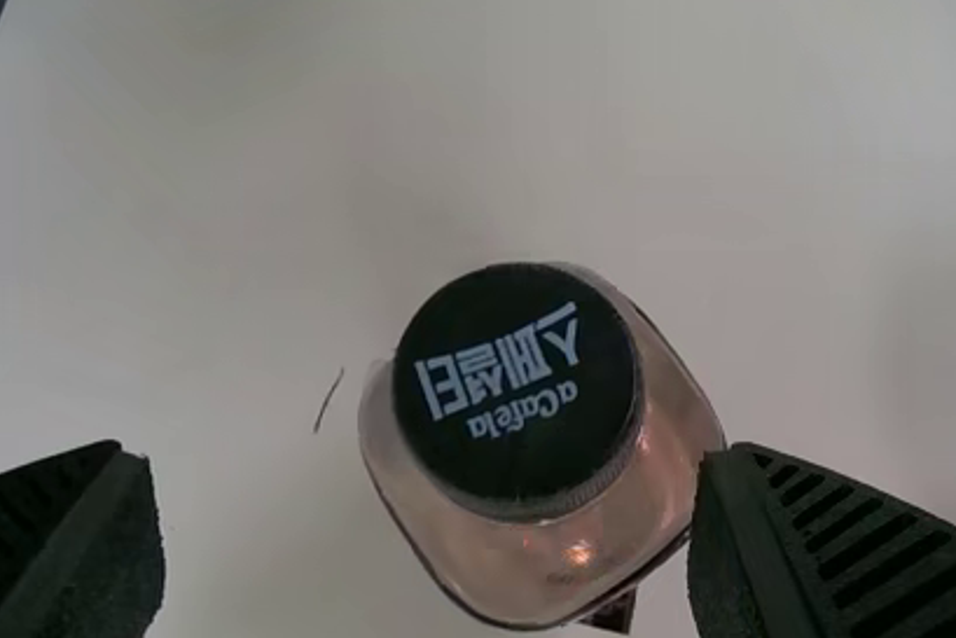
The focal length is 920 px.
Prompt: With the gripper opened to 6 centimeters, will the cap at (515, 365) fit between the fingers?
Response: Yes

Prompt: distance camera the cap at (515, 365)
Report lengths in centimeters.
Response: 13.5 centimeters

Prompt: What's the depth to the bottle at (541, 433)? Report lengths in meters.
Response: 0.132 meters

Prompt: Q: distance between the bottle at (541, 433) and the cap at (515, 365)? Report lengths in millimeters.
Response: 11 millimeters

